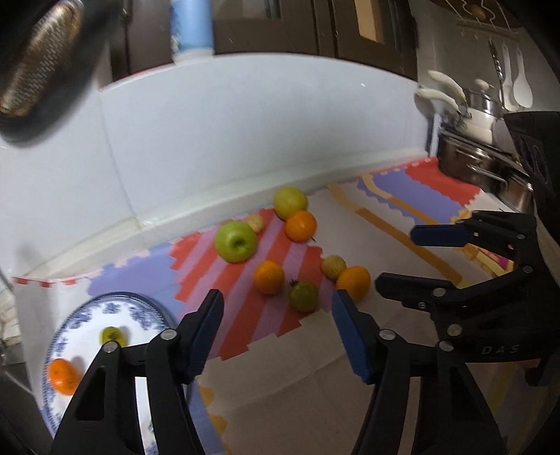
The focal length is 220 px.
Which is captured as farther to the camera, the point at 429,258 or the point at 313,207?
the point at 313,207

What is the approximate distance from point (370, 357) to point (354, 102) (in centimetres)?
39.7

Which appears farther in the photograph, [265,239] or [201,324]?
[265,239]

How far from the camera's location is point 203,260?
263mm

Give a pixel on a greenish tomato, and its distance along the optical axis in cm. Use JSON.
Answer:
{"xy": [303, 296], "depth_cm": 18.5}

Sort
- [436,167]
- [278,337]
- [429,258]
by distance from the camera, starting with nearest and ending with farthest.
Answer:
[278,337]
[429,258]
[436,167]

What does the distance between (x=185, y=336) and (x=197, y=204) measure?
0.243 meters

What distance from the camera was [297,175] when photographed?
0.340 metres

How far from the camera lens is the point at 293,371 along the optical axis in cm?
14.8

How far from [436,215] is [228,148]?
1.181 ft

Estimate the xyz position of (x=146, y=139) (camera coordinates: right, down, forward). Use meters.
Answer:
(-0.164, -0.123, 0.211)

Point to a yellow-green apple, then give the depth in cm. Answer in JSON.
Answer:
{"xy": [289, 202], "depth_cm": 28.9}

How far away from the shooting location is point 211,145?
25.9cm

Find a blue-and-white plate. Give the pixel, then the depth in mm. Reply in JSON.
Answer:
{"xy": [146, 311], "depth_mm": 185}

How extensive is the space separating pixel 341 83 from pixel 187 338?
39.6 centimetres

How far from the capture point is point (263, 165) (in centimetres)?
31.1

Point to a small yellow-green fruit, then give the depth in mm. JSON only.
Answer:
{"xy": [112, 335], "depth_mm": 146}

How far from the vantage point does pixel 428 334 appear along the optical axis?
15.1 centimetres

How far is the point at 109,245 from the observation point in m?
0.238

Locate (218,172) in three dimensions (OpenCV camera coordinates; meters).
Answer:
(-0.083, -0.092, 0.285)

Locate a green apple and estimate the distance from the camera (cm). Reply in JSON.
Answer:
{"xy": [235, 241], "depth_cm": 23.2}

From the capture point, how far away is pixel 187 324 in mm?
83
